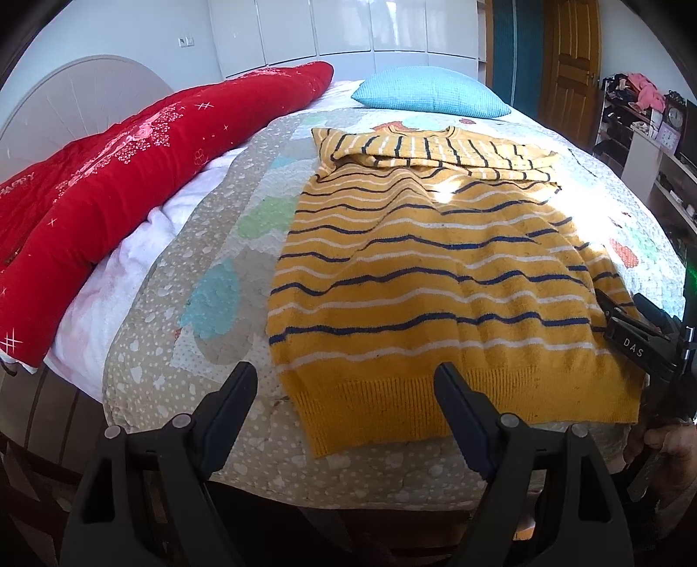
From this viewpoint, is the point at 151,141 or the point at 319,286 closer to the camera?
the point at 319,286

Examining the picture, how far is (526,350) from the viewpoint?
14.6cm

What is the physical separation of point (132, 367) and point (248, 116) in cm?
58.2

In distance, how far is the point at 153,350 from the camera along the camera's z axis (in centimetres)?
18.3

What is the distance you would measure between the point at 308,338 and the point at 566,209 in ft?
1.172

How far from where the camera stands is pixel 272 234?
27.4cm

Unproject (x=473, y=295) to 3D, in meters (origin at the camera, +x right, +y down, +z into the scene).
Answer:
(0.094, 0.003, 0.181)

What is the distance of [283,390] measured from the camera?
0.533ft

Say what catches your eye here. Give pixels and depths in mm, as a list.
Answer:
- long red bolster (131, 174): 296 mm

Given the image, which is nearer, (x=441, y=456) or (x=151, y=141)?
(x=441, y=456)

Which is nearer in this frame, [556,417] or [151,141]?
[556,417]

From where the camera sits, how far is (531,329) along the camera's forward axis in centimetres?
15.0

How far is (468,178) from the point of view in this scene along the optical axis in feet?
0.917

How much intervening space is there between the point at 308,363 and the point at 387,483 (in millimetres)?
103

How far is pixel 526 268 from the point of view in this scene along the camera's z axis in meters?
0.182

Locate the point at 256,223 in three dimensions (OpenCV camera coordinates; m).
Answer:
(-0.103, -0.079, 0.292)

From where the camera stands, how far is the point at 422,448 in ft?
0.473

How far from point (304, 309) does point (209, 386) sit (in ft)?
0.299
